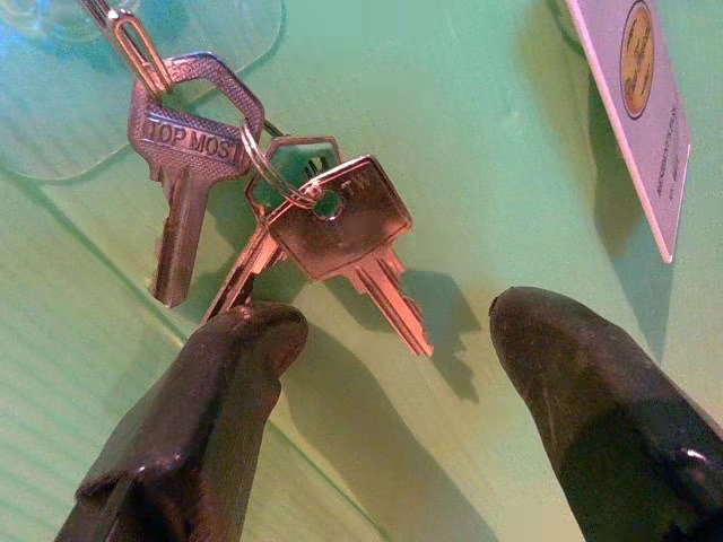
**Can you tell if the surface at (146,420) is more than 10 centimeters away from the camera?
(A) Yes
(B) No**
B

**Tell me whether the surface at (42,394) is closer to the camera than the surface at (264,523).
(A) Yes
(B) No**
A

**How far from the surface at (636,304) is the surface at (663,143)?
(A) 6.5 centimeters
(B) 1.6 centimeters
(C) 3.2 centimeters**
A

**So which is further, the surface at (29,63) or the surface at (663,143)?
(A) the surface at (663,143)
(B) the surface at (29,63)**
A

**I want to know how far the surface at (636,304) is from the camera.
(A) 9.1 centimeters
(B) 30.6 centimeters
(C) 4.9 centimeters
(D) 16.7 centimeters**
D

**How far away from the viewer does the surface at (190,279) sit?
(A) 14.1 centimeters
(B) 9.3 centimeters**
B

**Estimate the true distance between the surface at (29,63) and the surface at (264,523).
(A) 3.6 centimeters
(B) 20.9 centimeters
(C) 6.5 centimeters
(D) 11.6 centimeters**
D

